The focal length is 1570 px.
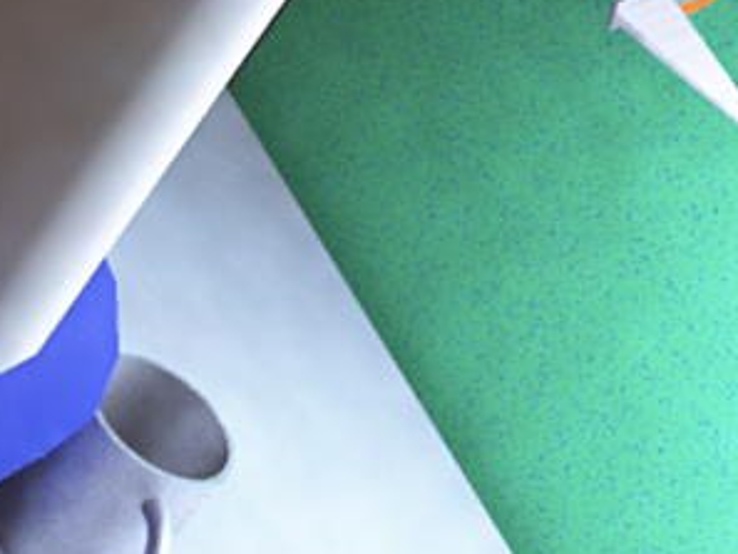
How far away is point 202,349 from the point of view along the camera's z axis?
2.928 ft

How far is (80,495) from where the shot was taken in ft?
2.110

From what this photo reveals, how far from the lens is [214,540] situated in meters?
0.769

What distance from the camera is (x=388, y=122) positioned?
1094 millimetres

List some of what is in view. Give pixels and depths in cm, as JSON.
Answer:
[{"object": "mug", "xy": [115, 498], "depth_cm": 63.9}]

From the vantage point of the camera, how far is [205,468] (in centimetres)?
69.0
